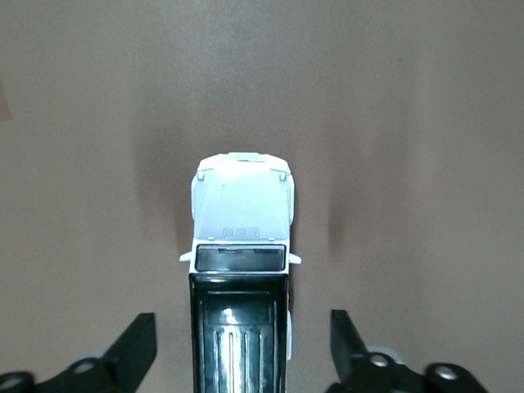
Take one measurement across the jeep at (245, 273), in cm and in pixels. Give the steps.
Actual size ≈ 4.3 cm
Endpoints: (189, 273), (288, 273)
Apparent size = 288 - 189 = 99 px
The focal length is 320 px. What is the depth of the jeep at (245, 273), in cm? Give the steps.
Depth = focal length × actual size / apparent size = 320 × 4.3 / 99 = 13.9 cm
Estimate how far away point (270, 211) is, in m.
0.150
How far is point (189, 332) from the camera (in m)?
0.193
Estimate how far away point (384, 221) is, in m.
0.181
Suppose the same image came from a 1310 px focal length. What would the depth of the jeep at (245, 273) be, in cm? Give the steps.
Depth = focal length × actual size / apparent size = 1310 × 4.3 / 99 = 56.9 cm
